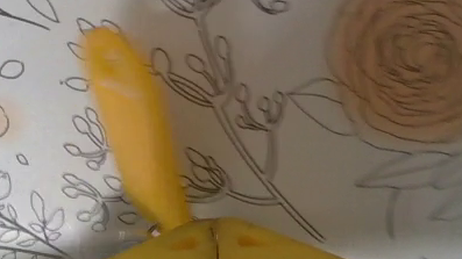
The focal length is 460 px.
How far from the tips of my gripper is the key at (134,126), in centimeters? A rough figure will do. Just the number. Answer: 3
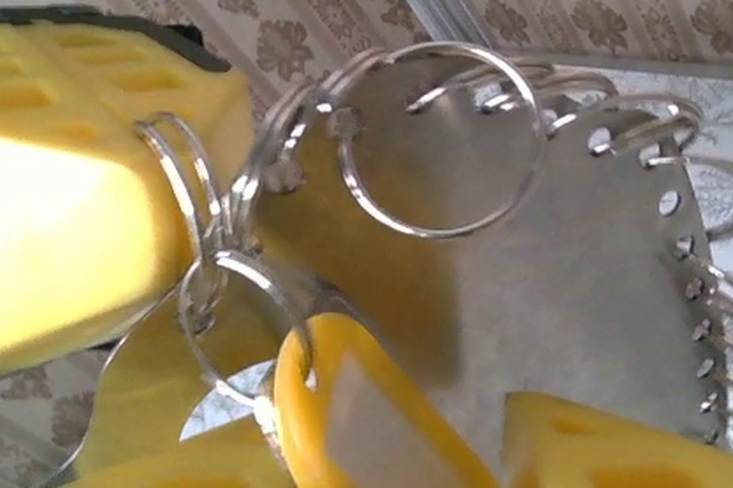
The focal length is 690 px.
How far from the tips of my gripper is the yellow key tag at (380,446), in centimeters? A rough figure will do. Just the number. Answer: 2
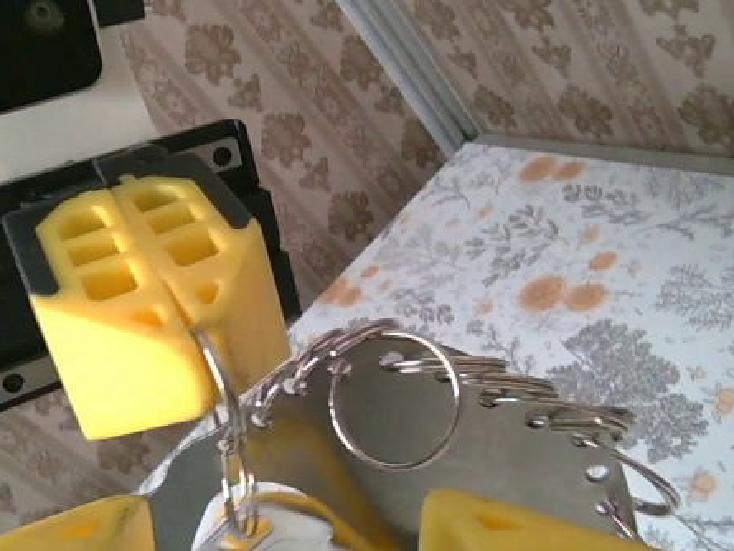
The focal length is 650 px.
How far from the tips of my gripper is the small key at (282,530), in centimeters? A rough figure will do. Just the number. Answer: 2
